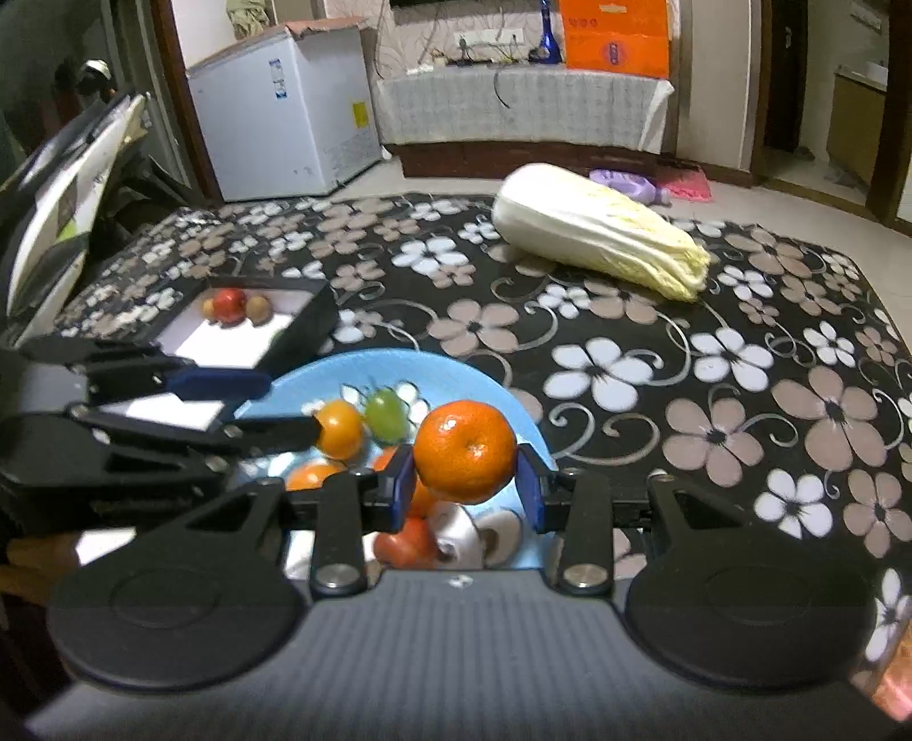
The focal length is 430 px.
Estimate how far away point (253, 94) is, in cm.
153.4
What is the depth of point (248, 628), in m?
0.04
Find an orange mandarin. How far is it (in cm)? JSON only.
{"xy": [465, 452], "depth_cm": 12.8}
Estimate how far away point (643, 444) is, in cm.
23.4
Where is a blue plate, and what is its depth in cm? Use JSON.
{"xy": [318, 374], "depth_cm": 26.6}
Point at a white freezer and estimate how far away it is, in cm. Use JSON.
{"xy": [284, 109], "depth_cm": 155.5}
